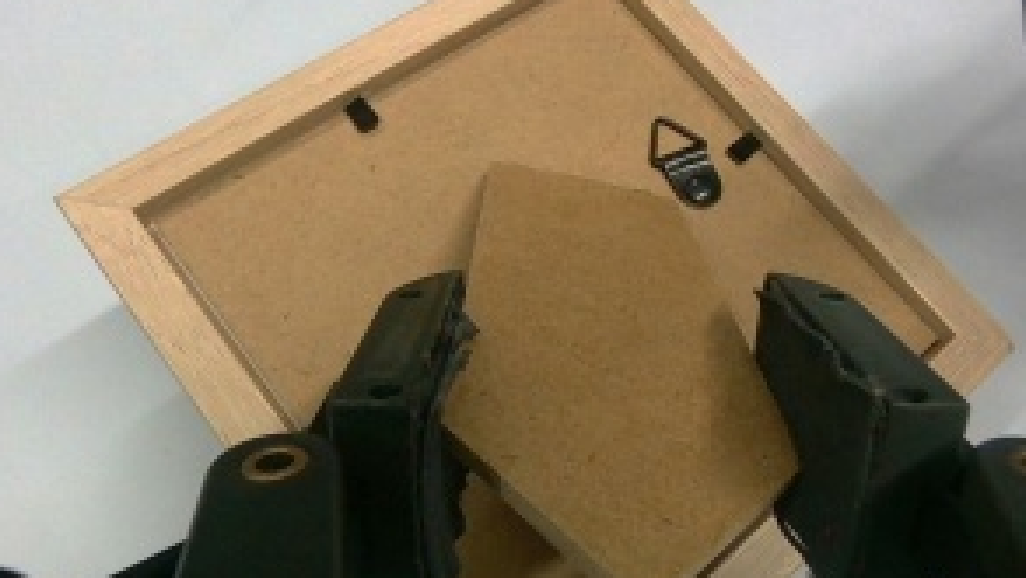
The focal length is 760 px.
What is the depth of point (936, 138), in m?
0.201
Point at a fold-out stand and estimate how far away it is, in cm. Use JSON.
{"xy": [597, 401], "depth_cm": 8.8}
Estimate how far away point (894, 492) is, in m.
0.073
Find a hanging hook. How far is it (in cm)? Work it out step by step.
Location: (688, 162)
Edge pixels: (652, 129), (719, 196)
Apparent span = sqrt((719 - 652)^2 + (196 - 129)^2) = 95 px
True span ≈ 1.8 cm
Distance from the camera = focal length * true span / apparent span = 760 * 1.8 / 95 = 14.4 cm
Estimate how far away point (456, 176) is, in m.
0.129
